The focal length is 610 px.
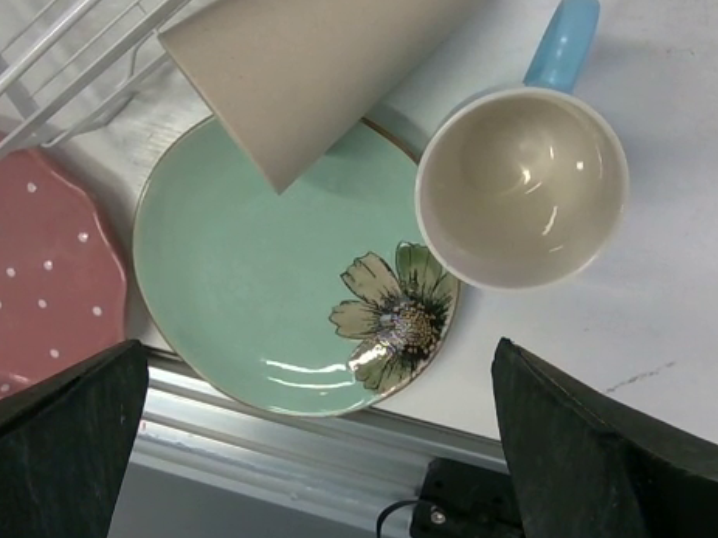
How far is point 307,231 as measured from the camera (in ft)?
1.20

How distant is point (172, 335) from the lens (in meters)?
0.39

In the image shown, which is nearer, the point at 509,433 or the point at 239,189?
the point at 509,433

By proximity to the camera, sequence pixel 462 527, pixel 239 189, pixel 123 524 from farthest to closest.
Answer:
pixel 123 524 → pixel 462 527 → pixel 239 189

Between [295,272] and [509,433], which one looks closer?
[509,433]

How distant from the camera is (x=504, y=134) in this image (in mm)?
319

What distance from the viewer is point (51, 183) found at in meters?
0.38

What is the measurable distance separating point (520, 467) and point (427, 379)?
0.27 m

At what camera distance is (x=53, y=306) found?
1.336 ft

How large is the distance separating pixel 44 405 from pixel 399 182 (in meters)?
0.26

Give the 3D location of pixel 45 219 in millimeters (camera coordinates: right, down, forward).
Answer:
(-203, -32, 387)

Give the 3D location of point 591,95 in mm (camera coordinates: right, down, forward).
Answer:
(122, -91, 324)

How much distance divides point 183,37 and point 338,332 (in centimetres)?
20.3

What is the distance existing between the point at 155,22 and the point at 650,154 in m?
0.26

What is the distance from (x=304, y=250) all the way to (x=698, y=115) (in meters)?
0.23

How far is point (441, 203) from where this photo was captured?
0.899 feet

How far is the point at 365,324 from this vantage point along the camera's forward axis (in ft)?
1.25

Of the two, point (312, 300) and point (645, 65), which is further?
point (312, 300)

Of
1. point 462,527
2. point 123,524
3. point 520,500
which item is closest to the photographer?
point 520,500

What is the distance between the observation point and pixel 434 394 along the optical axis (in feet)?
1.31

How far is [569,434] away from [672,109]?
277mm

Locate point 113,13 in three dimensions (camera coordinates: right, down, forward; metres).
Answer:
(-0.140, -0.146, 0.344)

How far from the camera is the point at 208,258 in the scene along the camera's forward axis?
379mm
